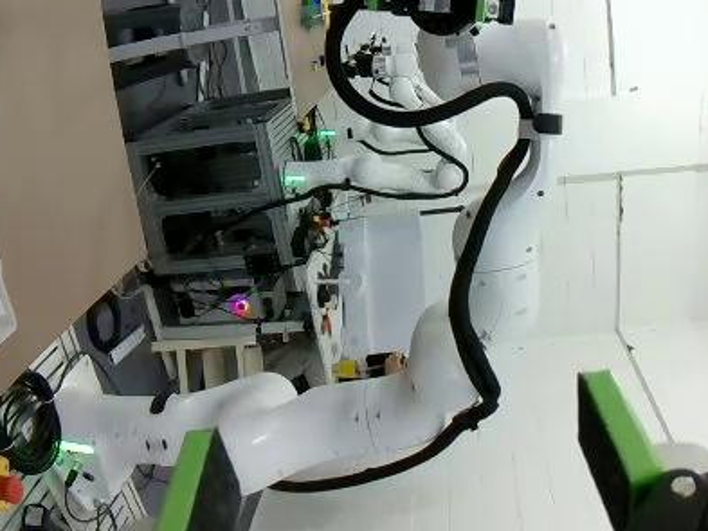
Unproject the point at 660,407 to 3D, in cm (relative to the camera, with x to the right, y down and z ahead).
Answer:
(164.9, 78.8, 322.3)

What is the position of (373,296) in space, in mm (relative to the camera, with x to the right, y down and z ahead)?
(74, 115, 2439)

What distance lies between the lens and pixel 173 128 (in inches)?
102.91

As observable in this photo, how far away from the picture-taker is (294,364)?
119.92 inches

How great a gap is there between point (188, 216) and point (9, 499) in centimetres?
209.3

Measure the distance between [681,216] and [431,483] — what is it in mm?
2159

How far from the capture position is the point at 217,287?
2.668 m

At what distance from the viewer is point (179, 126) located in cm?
260.3

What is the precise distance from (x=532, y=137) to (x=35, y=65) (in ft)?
2.198

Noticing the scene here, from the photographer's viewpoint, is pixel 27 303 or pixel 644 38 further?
pixel 644 38

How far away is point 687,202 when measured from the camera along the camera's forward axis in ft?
11.744

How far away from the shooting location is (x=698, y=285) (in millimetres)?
3755

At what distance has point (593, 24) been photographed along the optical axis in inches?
130.45

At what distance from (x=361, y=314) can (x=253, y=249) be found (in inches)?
20.38

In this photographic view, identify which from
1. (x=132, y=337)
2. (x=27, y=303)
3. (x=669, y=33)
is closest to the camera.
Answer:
(x=27, y=303)

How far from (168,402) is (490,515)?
2.351 meters

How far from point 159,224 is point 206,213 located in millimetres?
215

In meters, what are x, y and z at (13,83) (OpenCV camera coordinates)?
(-0.455, -0.236, 0.765)

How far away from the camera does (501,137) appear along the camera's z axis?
3617 mm

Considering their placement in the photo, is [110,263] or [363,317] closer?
[110,263]

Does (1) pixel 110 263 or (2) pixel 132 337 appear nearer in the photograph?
(1) pixel 110 263

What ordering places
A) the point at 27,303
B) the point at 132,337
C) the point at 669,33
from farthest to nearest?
the point at 669,33
the point at 132,337
the point at 27,303

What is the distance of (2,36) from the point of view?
73.6 cm
